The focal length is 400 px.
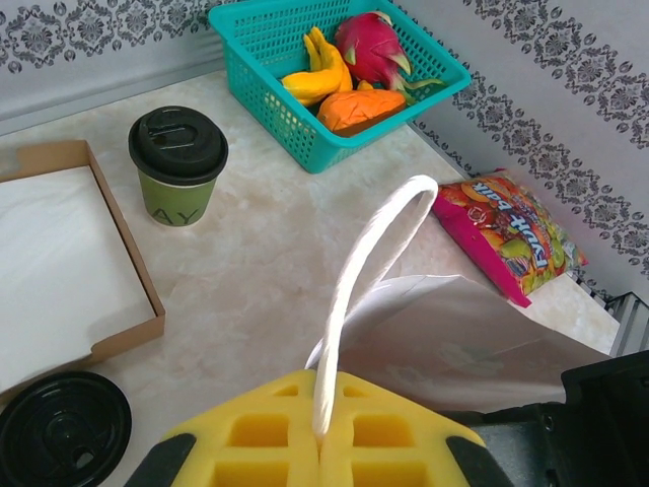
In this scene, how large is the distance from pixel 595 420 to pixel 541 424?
33 mm

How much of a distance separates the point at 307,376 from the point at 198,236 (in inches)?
15.42

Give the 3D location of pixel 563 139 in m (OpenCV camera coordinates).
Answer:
(0.386, -0.169, 0.622)

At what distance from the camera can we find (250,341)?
0.41 m

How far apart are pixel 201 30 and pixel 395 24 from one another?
325 mm

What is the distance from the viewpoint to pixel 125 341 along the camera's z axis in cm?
34.2

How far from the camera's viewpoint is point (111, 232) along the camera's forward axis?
398 mm

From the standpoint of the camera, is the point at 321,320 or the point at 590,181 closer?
the point at 321,320

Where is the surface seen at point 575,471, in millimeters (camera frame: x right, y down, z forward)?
(91, 79, 139)

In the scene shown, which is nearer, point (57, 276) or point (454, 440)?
point (454, 440)

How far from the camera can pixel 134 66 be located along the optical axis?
21.43 inches

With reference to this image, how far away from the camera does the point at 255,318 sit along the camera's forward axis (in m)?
0.43

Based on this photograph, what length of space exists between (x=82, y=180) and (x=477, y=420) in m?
0.43

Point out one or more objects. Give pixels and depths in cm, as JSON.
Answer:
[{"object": "teal fruit basket", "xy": [288, 117], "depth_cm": 50.4}, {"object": "cardboard tray", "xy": [140, 266], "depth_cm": 37.2}, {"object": "bright snack packet", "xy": [507, 233], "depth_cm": 55.0}]

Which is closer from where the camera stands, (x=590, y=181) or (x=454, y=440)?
(x=454, y=440)

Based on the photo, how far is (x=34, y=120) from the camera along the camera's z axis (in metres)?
0.46

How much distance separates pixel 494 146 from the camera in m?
0.70

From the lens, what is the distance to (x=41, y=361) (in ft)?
1.06
